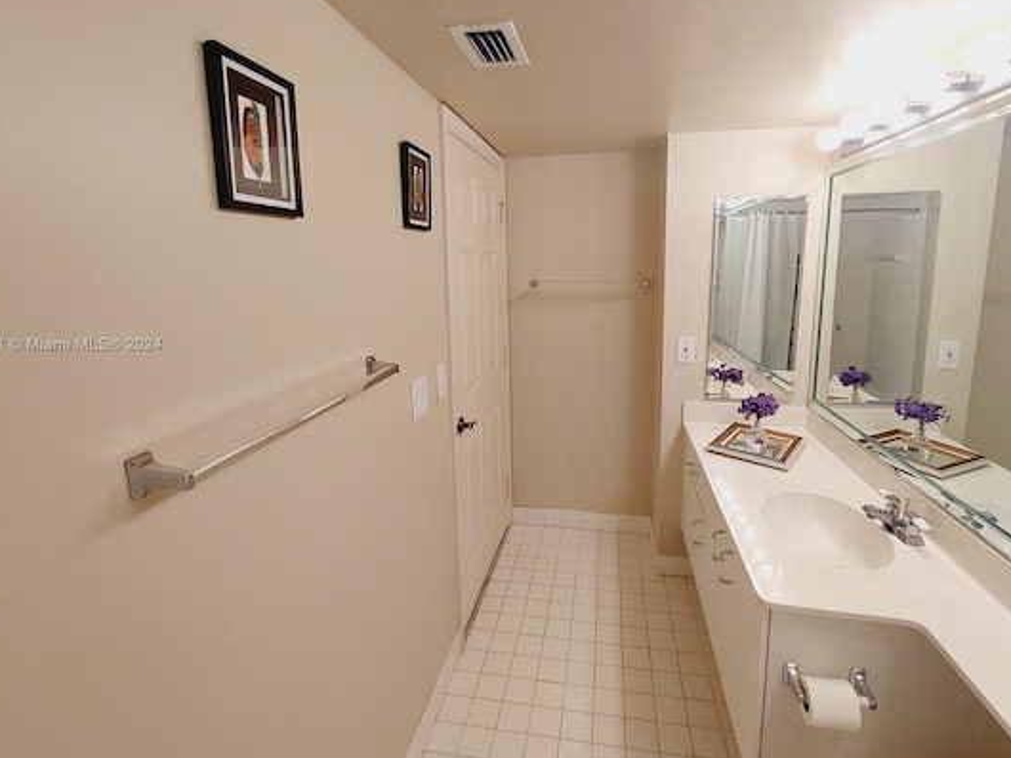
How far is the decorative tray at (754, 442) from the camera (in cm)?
191.4
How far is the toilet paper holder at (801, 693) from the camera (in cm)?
111.7
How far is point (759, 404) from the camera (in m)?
1.97
